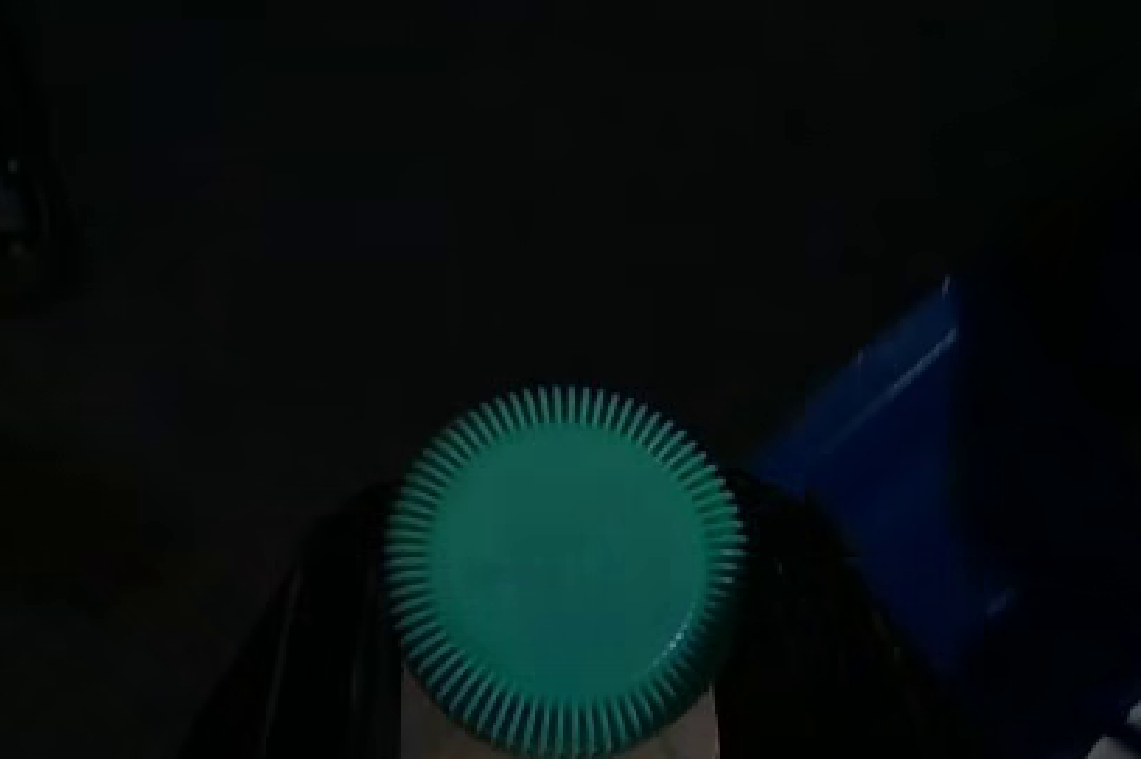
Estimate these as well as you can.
Question: To pick up the green ribbed cap seen at (567, 536), how wide is it across? (in centimetres)
Answer: approximately 2.7 cm

Question: Estimate the distance between the camera and the green ribbed cap seen at (567, 536). (in centimetres)
Answer: approximately 8.6 cm

